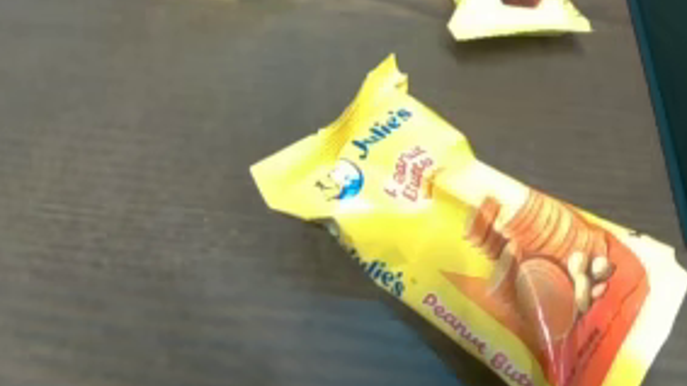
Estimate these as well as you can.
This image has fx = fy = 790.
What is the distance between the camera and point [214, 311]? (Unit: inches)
Around 9.2in.
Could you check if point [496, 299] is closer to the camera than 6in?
No.
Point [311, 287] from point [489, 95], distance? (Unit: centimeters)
It's about 10.1cm.
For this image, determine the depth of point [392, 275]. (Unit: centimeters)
About 23.4cm from the camera.
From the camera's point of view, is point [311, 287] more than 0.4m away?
No.
